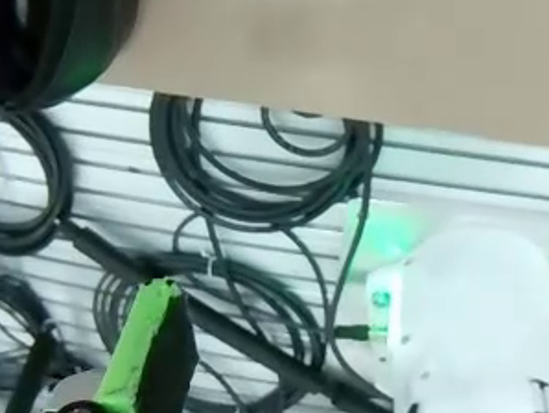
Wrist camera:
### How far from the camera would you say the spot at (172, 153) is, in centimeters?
54 centimeters

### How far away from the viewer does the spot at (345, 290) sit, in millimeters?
586 millimeters

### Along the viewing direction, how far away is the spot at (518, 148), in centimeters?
49 centimeters

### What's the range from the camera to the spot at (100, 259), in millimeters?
595 millimeters

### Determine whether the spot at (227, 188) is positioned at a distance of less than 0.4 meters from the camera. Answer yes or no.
no

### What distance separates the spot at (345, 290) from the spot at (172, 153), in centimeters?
19 centimeters

